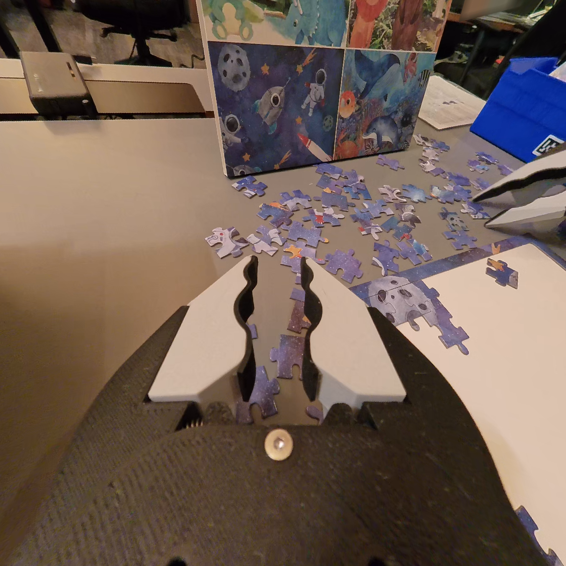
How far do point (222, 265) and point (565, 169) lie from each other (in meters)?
0.392

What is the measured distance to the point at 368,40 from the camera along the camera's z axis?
0.860 ft

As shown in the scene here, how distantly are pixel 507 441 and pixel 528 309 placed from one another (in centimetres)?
13.8

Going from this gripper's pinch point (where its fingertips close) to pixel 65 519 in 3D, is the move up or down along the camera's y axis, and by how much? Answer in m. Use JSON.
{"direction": "down", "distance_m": 0.057}

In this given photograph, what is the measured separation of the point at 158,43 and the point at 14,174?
3.179 m

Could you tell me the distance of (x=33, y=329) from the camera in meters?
0.156

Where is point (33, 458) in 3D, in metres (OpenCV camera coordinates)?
(-0.130, 0.092, 0.124)

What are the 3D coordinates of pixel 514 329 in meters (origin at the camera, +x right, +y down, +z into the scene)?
(0.212, 0.042, 0.217)

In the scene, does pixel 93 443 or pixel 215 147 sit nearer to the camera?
pixel 93 443

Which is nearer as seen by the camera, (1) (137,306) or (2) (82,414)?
(2) (82,414)

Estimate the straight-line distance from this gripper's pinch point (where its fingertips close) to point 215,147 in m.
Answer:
0.236

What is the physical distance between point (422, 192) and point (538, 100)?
0.280 metres

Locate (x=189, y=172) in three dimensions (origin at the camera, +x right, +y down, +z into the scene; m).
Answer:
(-0.105, -0.125, 0.269)

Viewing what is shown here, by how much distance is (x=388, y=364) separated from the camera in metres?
0.072

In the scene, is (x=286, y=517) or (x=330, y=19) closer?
(x=286, y=517)

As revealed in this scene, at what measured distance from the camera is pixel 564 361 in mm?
206

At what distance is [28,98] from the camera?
0.295 metres

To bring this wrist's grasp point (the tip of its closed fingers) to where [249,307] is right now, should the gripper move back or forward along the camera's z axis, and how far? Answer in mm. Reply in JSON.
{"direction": "back", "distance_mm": 51}

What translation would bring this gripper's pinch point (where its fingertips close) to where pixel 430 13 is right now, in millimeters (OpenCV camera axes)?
(172, -299, 124)

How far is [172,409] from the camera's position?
6.0cm

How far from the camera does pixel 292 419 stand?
0.498 ft

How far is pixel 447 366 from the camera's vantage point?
0.187 metres

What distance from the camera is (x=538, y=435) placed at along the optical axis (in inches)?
6.65

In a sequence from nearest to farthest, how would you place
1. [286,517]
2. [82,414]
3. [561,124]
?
1. [286,517]
2. [82,414]
3. [561,124]

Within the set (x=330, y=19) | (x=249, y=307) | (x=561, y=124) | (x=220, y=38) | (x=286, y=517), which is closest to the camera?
(x=286, y=517)

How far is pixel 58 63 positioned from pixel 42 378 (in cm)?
41.1

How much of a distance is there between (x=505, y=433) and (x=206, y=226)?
0.941ft
